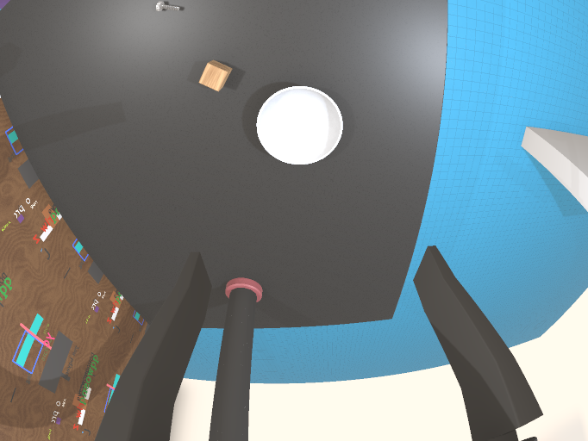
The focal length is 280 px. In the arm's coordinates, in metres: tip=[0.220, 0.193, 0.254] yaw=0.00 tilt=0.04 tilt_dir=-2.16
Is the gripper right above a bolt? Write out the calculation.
Bolt: at (167, 7)
Where the gripper would land: (302, 92)
Gap right in the picture ≈ -0.173 m
Gap up in the picture ≈ 0.141 m
Picture right, in the arm's axes = (cos(yaw), sin(yaw)) = (cos(0.00), sin(0.00)) = (1.000, 0.000)
Picture up, in the arm's axes = (-sin(yaw), cos(yaw)) = (0.000, 1.000)
Move = gap right · picture right + gap up · picture up = -0.173 · (1.000, 0.000) + 0.141 · (0.000, 1.000) = (-0.173, 0.141) m
New position = tip + move = (0.220, 0.193) + (-0.173, 0.141) = (0.047, 0.334) m
Length of the move = √((-0.173)² + 0.141²) = 0.223 m
Lined up (within 0.02 m)? 0.223 ≥ 0.02, so no
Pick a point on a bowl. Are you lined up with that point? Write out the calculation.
Bowl: at (299, 125)
Where the gripper would land: (302, 92)
Gap right in the picture ≈ -0.004 m
Gap up in the picture ≈ -0.053 m
Picture right, in the arm's axes = (cos(yaw), sin(yaw)) = (cos(0.00), sin(0.00)) = (1.000, 0.000)
Picture up, in the arm's axes = (-sin(yaw), cos(yaw)) = (0.000, 1.000)
Move = gap right · picture right + gap up · picture up = -0.004 · (1.000, 0.000) + (-0.053) · (0.000, 1.000) = (-0.004, -0.053) m
New position = tip + move = (0.220, 0.193) + (-0.004, -0.053) = (0.216, 0.140) m
Length of the move = √((-0.004)² + (-0.053)²) = 0.053 m
Lined up (within 0.02 m)? 0.053 ≥ 0.02, so no
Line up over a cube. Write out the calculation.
Cube: at (215, 75)
Where the gripper would land: (302, 92)
Gap right in the picture ≈ -0.112 m
Gap up in the picture ≈ 0.035 m
Picture right, in the arm's axes = (cos(yaw), sin(yaw)) = (cos(0.00), sin(0.00)) = (1.000, 0.000)
Picture up, in the arm's axes = (-sin(yaw), cos(yaw)) = (0.000, 1.000)
Move = gap right · picture right + gap up · picture up = -0.112 · (1.000, 0.000) + 0.035 · (0.000, 1.000) = (-0.112, 0.035) m
New position = tip + move = (0.220, 0.193) + (-0.112, 0.035) = (0.108, 0.228) m
Length of the move = √((-0.112)² + 0.035²) = 0.117 m
Lined up already (within 0.02 m)? 0.117 ≥ 0.02, so no
